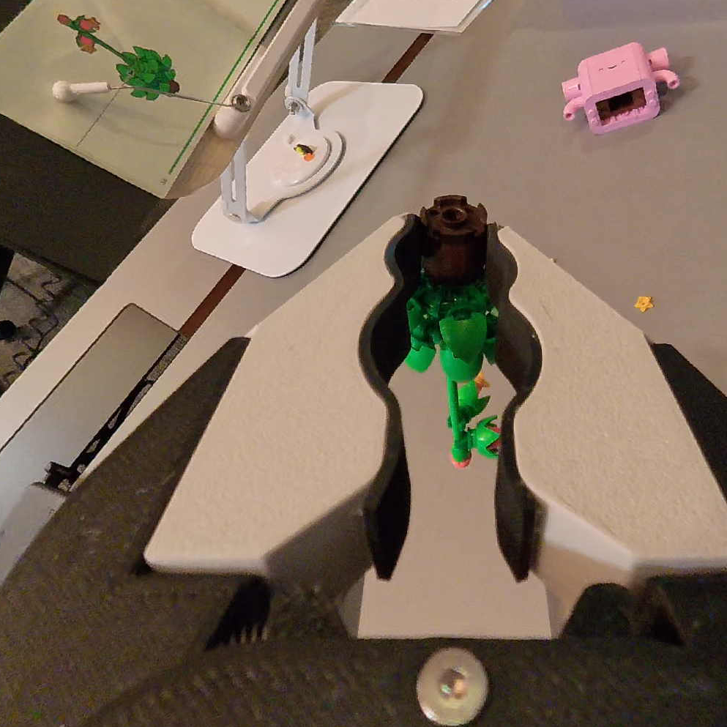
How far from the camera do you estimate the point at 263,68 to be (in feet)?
1.218

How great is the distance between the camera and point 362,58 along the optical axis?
0.607 meters

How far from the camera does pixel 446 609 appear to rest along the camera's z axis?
0.301 meters

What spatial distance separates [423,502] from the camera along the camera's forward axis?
333 millimetres

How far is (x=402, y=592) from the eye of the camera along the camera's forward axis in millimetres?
318

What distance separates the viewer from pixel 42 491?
0.477 metres

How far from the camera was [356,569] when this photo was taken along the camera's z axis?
76mm

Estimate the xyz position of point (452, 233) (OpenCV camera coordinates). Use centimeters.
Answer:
(2.1, -3.0, 12.9)

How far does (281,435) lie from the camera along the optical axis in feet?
0.273

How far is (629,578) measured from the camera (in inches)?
2.47

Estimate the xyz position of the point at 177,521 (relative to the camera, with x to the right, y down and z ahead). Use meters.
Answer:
(-0.020, 0.017, 0.075)
